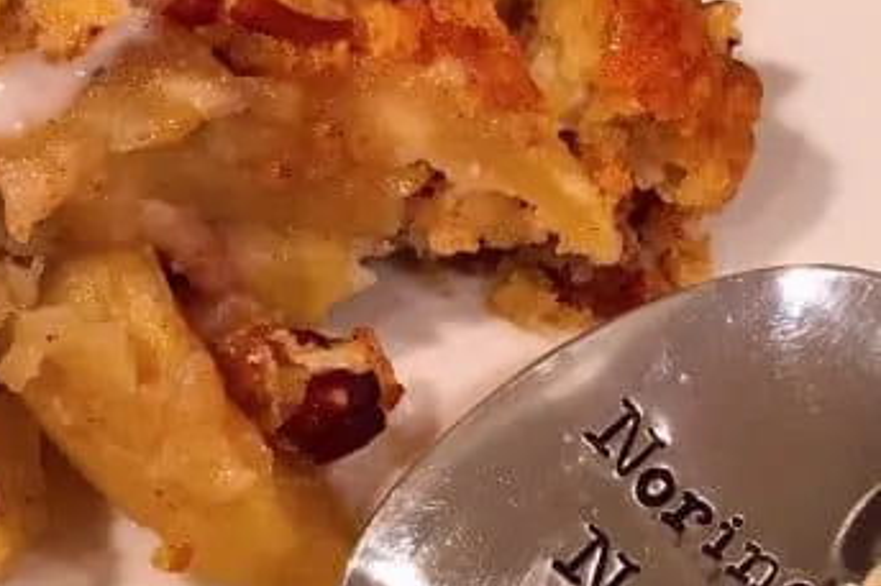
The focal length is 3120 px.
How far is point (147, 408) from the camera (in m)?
0.233
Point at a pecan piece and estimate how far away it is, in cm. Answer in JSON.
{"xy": [306, 385], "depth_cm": 23.5}
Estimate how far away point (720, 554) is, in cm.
22.7
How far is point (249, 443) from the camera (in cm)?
23.4
